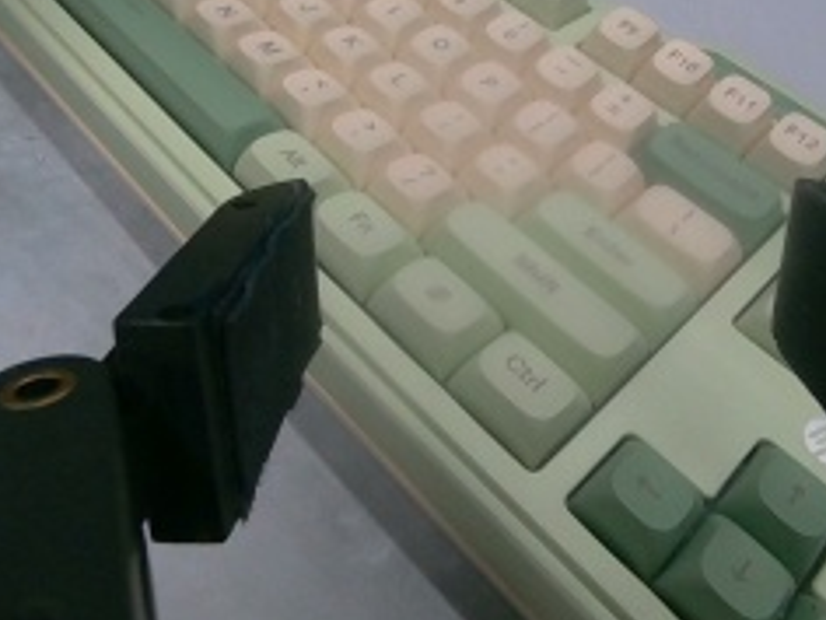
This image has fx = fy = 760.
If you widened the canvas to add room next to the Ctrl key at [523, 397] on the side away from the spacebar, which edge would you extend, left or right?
right
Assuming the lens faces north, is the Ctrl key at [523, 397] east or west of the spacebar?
east
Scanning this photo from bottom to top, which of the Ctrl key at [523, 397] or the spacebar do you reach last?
the spacebar
